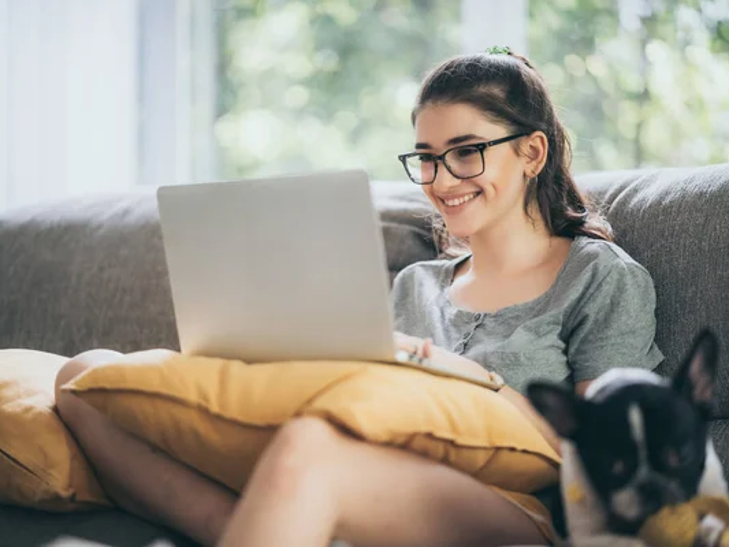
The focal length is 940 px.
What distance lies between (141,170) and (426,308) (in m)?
1.91

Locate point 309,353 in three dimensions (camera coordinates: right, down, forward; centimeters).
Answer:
(-8, 11, 131)

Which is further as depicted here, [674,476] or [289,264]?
[289,264]

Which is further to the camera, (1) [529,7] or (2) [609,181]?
(1) [529,7]

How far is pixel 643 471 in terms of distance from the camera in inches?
40.5

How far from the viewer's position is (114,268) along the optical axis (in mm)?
2135

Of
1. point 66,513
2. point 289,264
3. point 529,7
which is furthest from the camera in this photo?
point 529,7

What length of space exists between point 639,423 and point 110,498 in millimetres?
902

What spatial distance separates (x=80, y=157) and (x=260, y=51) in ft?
2.39

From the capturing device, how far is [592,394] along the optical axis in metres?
1.16

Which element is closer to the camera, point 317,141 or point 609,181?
point 609,181

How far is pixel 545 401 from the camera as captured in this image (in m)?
1.06

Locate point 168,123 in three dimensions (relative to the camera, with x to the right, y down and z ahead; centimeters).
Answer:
(-71, -54, 339)

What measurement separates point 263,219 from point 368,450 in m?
0.33

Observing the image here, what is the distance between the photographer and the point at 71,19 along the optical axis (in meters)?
3.11

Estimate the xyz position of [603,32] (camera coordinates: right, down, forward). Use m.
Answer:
(0.74, -0.74, 2.88)

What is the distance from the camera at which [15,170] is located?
3.02 m

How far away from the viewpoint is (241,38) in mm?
3345

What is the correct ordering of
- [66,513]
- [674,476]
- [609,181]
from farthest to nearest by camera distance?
[609,181] → [66,513] → [674,476]

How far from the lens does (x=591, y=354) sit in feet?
5.16

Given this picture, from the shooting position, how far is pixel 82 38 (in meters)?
3.15

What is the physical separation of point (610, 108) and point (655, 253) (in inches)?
52.1

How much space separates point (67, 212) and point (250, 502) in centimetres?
141
